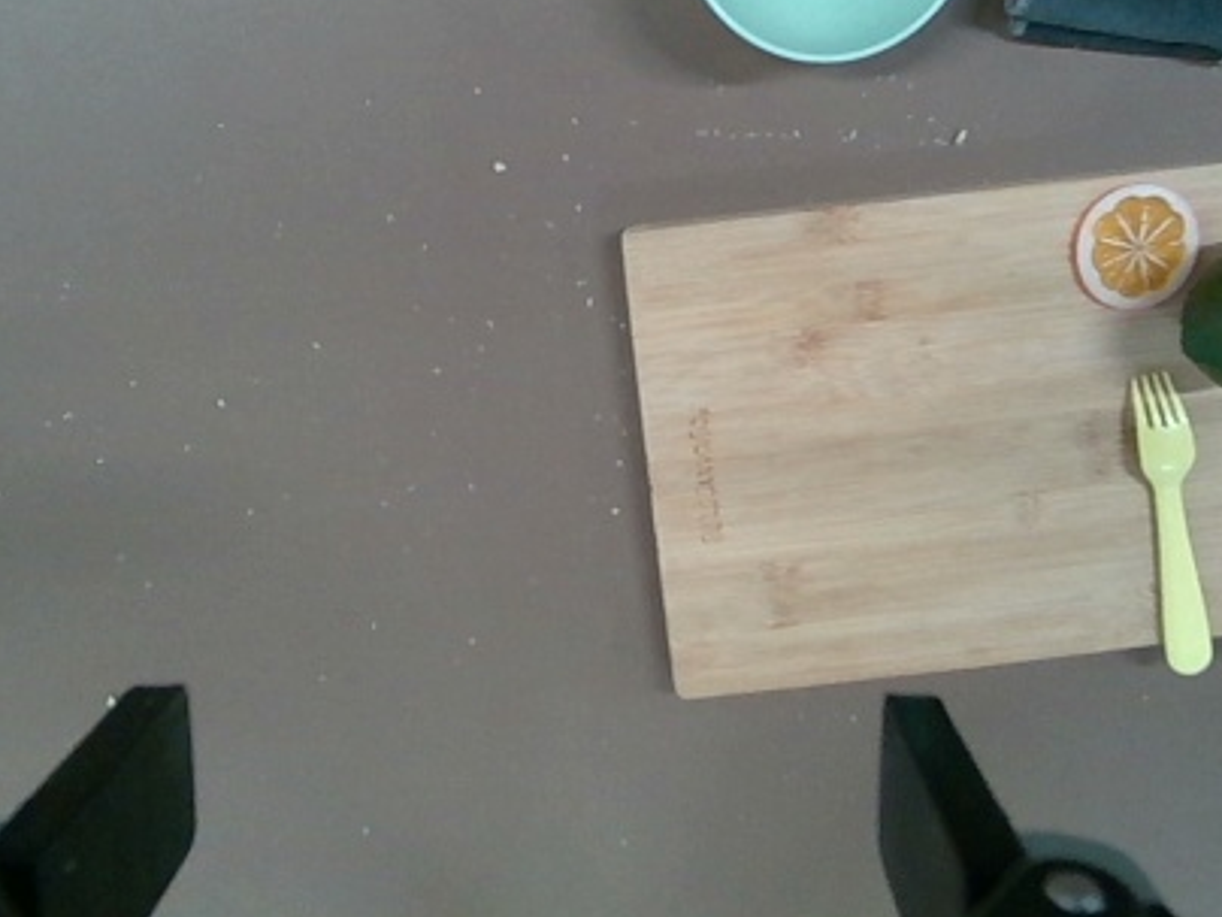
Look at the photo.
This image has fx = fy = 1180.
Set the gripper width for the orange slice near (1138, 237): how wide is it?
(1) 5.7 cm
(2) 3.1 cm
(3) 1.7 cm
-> 1
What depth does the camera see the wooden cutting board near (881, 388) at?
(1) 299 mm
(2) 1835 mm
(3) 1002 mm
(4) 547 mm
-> 4
